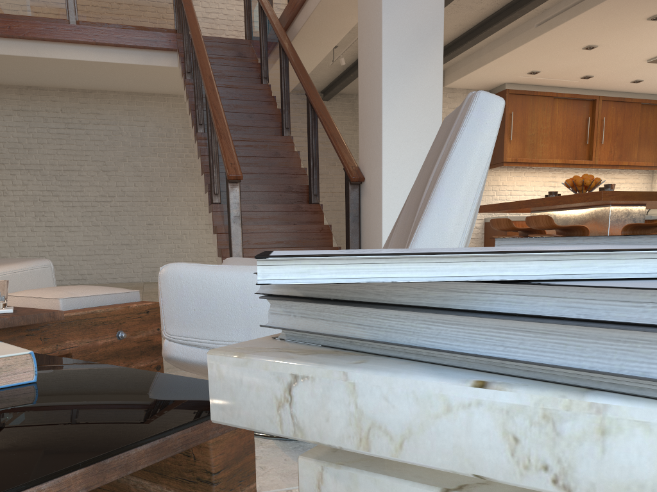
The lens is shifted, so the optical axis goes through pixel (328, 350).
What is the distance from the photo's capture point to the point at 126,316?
2.10 m

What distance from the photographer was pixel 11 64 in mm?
7074

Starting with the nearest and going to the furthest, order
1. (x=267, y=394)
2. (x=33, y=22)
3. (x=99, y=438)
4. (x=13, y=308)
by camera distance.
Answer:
(x=267, y=394), (x=99, y=438), (x=13, y=308), (x=33, y=22)

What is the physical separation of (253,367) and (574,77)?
361 inches

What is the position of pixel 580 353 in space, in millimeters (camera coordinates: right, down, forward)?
(129, 2, 286)

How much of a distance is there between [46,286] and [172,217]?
649cm

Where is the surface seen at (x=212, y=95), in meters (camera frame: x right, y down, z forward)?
(-0.95, -2.08, 4.57)

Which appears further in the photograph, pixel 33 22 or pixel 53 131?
pixel 53 131

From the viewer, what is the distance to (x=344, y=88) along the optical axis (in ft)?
30.0

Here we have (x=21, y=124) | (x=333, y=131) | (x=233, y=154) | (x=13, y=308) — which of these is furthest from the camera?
(x=21, y=124)

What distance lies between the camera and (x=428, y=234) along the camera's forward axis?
153cm

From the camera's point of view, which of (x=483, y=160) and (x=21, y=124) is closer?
(x=483, y=160)

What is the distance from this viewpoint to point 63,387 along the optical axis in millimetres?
944

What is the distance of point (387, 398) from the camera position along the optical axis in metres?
0.34

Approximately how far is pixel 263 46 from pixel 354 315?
23.7 feet

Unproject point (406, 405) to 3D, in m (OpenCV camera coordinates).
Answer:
(0.05, 0.03, 0.34)

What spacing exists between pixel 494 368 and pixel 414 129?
3820 mm

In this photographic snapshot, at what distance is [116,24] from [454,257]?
8215 mm

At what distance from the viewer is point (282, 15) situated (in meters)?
6.55

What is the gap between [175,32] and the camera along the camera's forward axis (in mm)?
7171

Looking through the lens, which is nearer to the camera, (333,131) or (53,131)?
(333,131)

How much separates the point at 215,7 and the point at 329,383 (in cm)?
994

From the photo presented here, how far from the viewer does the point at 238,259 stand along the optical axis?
2.27m
